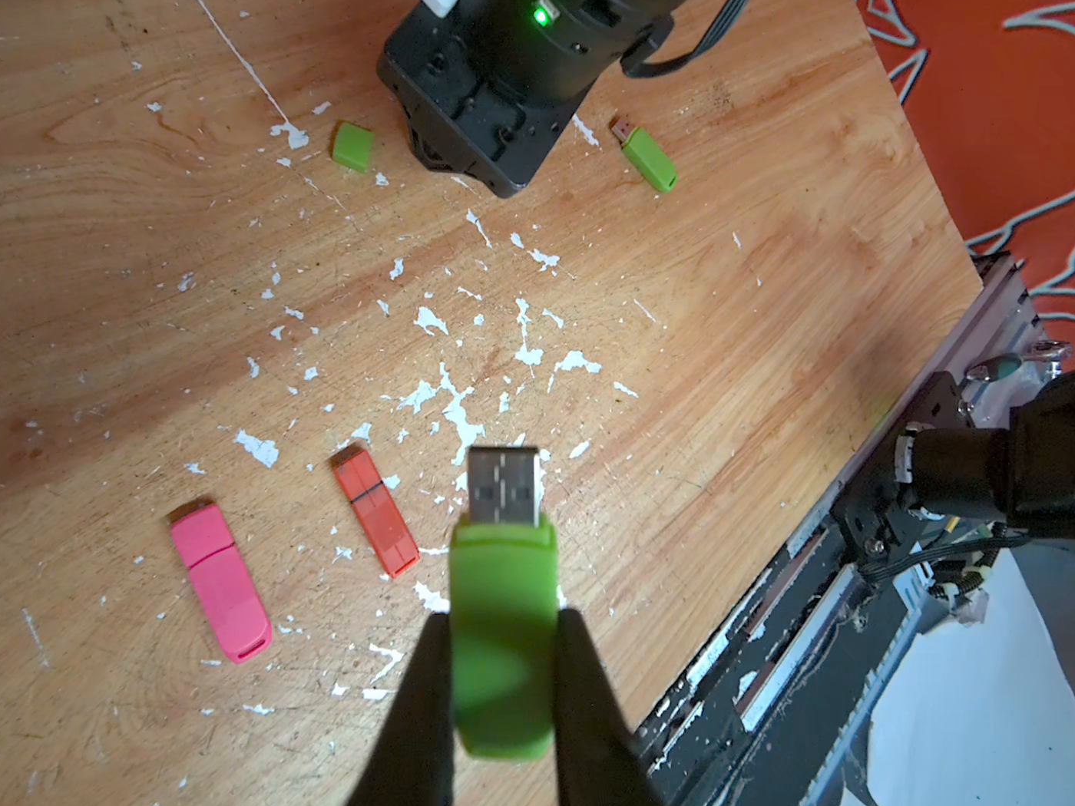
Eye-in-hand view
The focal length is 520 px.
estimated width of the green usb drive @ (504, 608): 1.8 centimeters
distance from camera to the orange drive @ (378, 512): 23.6 centimeters
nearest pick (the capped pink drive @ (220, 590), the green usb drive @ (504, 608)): the green usb drive
